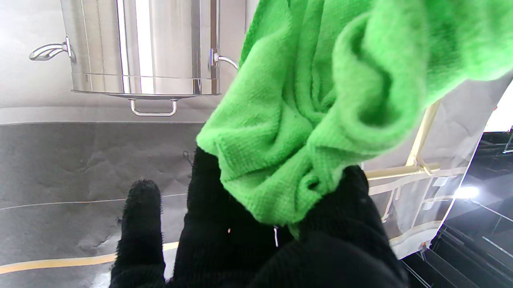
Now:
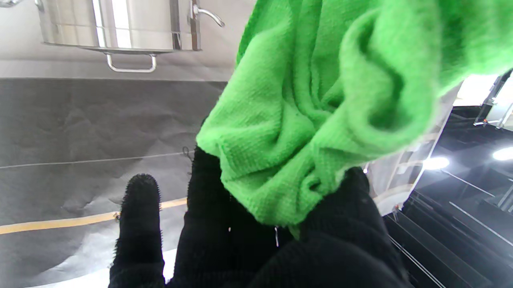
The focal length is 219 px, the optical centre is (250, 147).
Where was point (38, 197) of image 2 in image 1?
[55, 235]
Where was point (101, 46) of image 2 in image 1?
[126, 92]
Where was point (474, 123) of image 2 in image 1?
[504, 151]
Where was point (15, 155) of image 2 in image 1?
[37, 195]
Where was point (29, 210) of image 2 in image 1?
[45, 248]
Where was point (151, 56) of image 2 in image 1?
[172, 100]
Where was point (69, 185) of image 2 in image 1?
[86, 224]
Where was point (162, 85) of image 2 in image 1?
[181, 127]
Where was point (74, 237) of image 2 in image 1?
[86, 276]
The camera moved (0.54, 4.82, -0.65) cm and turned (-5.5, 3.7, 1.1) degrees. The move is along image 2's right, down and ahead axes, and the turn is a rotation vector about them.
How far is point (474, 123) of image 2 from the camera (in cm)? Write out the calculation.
In image 1: (504, 151)
Lens distortion: too large to triangulate
Estimated depth ~ 407.5 cm
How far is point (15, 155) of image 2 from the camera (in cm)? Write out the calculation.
In image 1: (37, 195)
Lens distortion: too large to triangulate
Estimated depth ~ 41.6 cm
